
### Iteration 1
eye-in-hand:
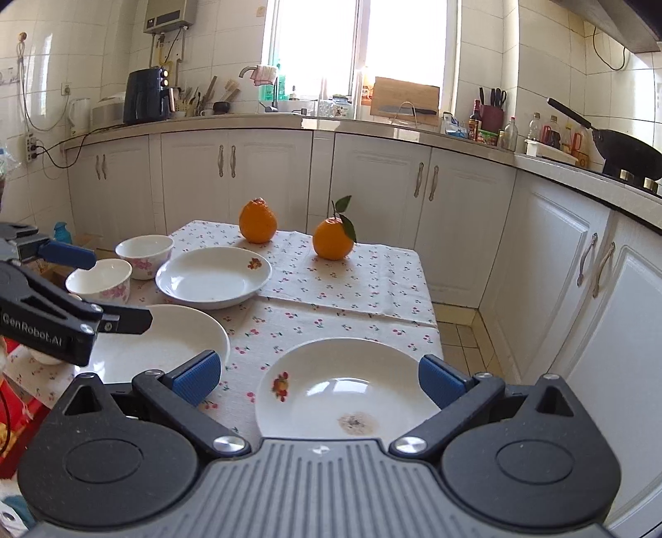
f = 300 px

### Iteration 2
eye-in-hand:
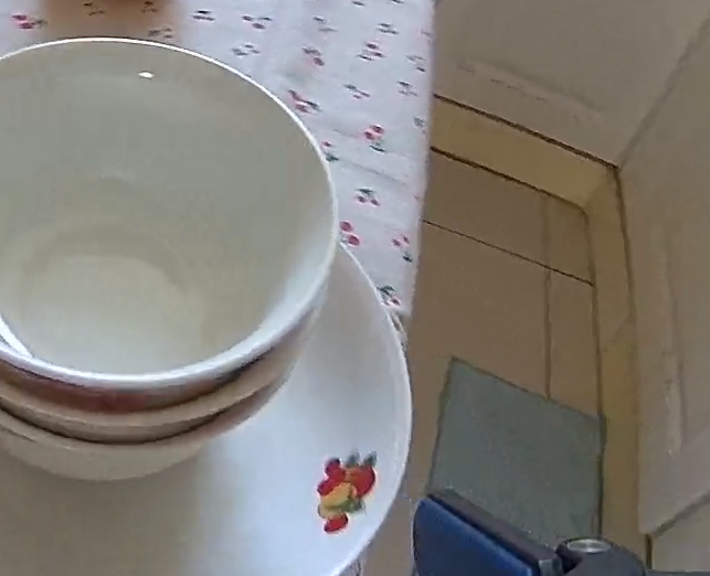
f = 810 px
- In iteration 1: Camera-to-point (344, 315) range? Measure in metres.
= 0.45
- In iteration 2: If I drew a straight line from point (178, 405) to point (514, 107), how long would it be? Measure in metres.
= 1.16
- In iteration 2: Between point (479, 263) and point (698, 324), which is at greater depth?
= point (479, 263)
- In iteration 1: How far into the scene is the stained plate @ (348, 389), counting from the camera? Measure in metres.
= 0.31
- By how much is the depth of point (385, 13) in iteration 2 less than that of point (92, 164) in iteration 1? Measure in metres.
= 0.83
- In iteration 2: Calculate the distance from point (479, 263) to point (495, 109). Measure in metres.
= 0.25
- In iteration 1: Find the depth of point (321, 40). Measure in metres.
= 1.39
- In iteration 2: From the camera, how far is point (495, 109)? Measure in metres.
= 1.27
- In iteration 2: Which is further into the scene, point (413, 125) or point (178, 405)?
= point (413, 125)
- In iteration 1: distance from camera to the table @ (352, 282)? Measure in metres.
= 0.54
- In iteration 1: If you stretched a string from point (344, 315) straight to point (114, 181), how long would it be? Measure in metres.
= 1.62
